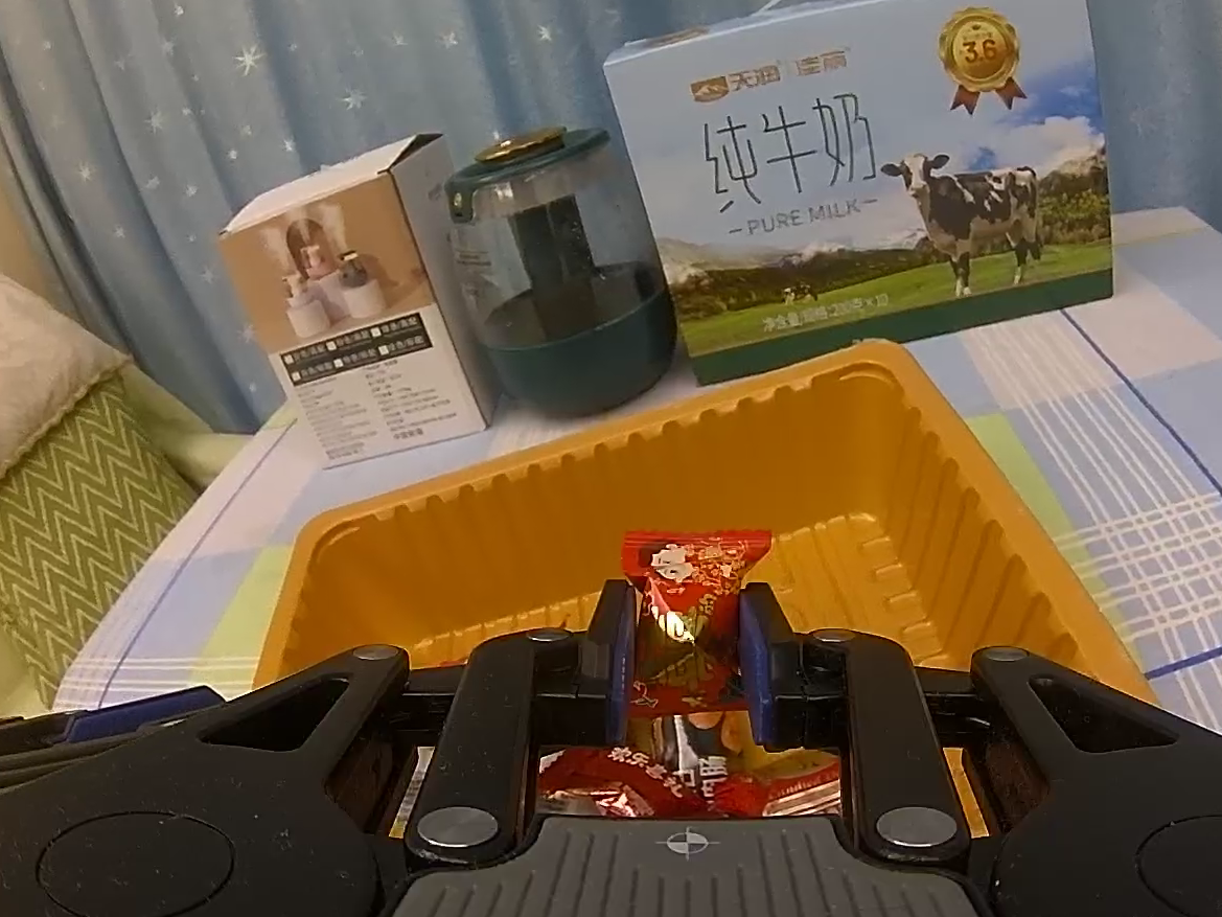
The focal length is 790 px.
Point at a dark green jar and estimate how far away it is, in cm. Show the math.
Location: (557, 258)
Endpoints: (517, 136), (603, 408)
Span in pixels = sqrt((603 - 517)^2 + (408 - 136)^2) = 285 px
Real span ≈ 17.0 cm
Depth = focal length * real span / span in pixels = 790 * 17.0 / 285 = 47.1 cm
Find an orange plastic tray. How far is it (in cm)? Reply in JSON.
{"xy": [899, 528], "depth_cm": 30.0}
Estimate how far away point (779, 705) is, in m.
0.093
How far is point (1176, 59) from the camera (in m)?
0.496
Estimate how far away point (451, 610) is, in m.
0.330
